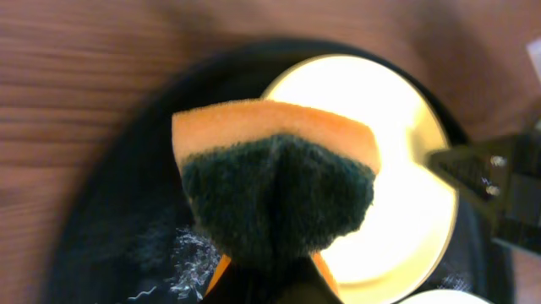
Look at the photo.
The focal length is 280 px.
How far apart, point to point, are the surface at [46, 55] and the surface at [450, 164]?
1. 0.203 metres
2. 0.298 metres
2
How far apart, point to point, are the surface at [383, 107] and the surface at [240, 65]?
1. 0.130 metres
2. 0.254 metres
1
How far apart, point to point, are the surface at [461, 44] and the surface at [388, 107]?
1. 1.169 metres
2. 0.149 metres
3. 0.295 metres
4. 0.588 metres
2
Find the depth of the surface at [240, 65].
1. 0.407 metres
2. 0.204 metres
2
How far does the camera sit from the surface at [383, 107]?
1. 0.956 metres
2. 0.481 metres
3. 0.242 metres
3
